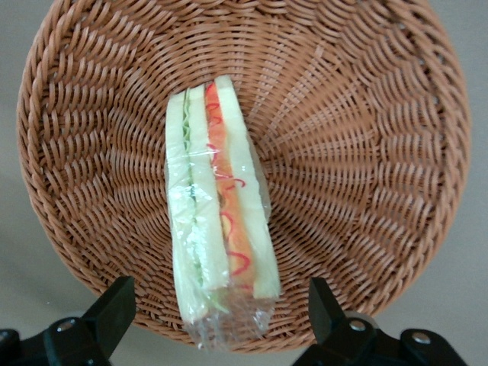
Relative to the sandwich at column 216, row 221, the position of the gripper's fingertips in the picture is lower.
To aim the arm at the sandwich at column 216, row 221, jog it 0.00 m left and 0.04 m up.
